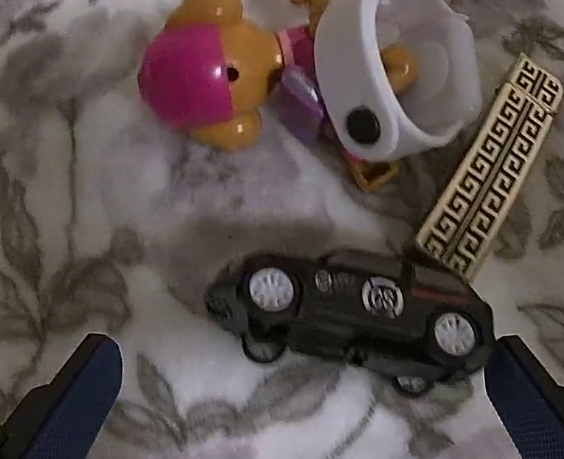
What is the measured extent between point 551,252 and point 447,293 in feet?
0.180

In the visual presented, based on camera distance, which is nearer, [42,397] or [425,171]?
[42,397]

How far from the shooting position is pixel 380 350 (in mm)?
102

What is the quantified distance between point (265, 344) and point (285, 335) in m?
0.013

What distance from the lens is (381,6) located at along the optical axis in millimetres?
128

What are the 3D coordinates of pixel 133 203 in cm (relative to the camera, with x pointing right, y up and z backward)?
(-4.7, 0.8, -13.9)

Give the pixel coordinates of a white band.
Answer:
(377, 75)

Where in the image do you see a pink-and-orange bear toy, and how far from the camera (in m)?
[206, 77], 0.112 m

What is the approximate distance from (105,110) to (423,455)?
0.153 metres

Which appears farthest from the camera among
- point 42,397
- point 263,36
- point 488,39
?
point 488,39

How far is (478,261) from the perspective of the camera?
116mm

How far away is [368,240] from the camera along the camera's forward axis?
5.24 inches

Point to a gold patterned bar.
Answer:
(491, 163)

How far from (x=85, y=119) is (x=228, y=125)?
0.191 ft

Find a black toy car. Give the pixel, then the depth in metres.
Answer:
[351,311], 0.100 metres

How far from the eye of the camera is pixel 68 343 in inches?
5.14

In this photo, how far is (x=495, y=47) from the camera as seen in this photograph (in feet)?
0.475

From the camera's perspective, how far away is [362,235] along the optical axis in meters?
0.134

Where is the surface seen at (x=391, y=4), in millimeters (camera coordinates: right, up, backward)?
(34, 70, -125)

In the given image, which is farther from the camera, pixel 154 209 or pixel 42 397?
pixel 154 209

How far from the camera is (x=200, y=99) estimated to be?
0.377ft
